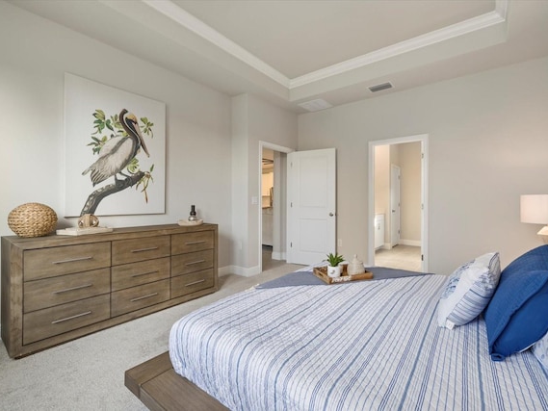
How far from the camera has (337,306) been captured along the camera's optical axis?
1.45 meters

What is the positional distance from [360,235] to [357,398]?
383cm

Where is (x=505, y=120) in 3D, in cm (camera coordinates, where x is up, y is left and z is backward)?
(104, -283, -324)

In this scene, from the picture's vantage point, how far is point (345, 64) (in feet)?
12.3

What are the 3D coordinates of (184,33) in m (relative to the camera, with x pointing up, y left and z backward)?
(1.81, 0.94, -2.86)

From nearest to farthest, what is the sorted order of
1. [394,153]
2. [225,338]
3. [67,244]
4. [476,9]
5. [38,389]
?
[225,338] < [38,389] < [67,244] < [476,9] < [394,153]

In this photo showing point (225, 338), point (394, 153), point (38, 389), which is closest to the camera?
point (225, 338)

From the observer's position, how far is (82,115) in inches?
106

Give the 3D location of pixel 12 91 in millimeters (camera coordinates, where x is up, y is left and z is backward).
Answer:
(951, 2190, -2318)

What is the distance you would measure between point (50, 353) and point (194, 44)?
3.10 meters

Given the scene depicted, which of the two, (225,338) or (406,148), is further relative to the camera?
(406,148)

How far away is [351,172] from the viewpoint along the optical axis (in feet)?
14.9

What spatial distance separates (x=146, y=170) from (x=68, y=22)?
149cm

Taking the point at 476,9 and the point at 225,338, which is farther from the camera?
the point at 476,9

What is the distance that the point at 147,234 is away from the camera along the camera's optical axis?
2719mm

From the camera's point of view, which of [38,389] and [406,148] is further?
[406,148]

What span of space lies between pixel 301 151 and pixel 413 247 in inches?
154

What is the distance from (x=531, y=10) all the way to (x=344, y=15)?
1.58 metres

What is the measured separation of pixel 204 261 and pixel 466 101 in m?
3.94

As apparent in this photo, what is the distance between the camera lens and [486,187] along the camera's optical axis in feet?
11.0

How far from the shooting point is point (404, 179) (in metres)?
7.09

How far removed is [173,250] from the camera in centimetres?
295

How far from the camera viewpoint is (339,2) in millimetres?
2591
